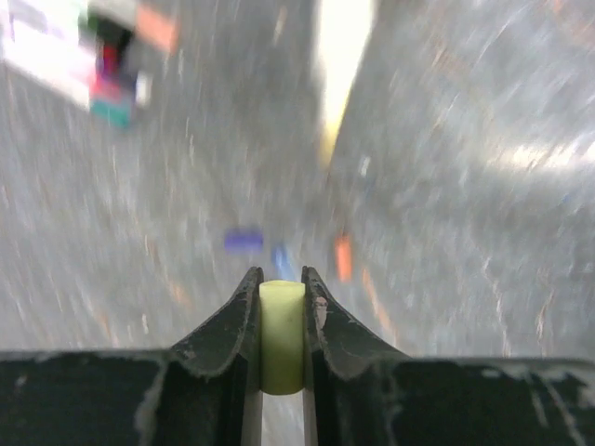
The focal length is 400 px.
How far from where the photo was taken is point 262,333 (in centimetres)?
11.3

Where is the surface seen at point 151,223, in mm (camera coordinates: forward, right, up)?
(340, -125, 0)

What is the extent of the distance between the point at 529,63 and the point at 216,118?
0.205 meters

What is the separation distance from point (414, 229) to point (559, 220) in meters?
0.091

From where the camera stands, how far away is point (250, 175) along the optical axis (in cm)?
30.3

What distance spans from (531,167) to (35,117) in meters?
0.380

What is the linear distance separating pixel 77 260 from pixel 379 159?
29.3 cm

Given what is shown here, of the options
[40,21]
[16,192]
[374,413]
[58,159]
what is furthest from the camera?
[16,192]

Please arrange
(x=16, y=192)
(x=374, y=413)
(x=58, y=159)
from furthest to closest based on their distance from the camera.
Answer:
1. (x=16, y=192)
2. (x=58, y=159)
3. (x=374, y=413)

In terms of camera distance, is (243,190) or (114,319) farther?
(114,319)

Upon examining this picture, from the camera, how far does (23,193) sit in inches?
14.29

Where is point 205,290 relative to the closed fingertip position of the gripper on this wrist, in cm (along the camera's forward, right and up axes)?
(20.0, -7.5, -4.0)

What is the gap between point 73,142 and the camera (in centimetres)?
33.1

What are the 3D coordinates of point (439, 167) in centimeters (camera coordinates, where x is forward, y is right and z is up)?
(26.9, 9.4, 3.7)

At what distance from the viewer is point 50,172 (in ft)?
1.139

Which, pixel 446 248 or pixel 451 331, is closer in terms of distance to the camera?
pixel 446 248

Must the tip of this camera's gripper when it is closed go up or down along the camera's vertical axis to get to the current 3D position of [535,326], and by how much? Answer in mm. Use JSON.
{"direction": "down", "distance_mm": 55}

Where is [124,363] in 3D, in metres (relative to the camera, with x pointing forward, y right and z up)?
(0.033, -0.015, -0.012)

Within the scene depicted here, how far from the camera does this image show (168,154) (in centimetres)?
31.3

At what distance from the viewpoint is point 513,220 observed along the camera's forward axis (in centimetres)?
26.9

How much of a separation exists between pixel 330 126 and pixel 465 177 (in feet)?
0.314

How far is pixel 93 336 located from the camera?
0.405 meters

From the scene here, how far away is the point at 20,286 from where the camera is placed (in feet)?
1.331

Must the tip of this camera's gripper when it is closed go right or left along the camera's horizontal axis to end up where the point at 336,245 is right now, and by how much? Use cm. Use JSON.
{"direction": "right", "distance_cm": 3.4}

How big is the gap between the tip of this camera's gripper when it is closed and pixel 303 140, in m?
0.156

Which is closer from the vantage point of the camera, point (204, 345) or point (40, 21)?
point (204, 345)

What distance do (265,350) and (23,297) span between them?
409mm
